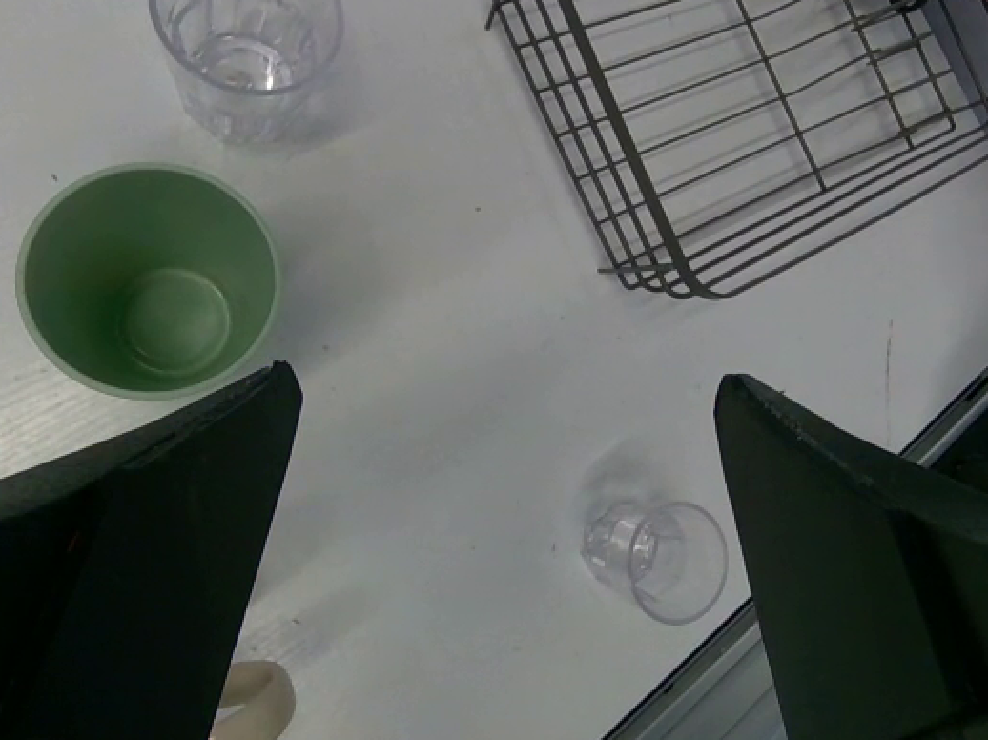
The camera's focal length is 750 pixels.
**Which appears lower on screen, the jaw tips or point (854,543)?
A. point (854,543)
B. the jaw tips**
A. point (854,543)

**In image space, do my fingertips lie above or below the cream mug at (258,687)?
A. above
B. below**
A. above

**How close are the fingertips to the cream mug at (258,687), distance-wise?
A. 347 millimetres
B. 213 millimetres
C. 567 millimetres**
B. 213 millimetres

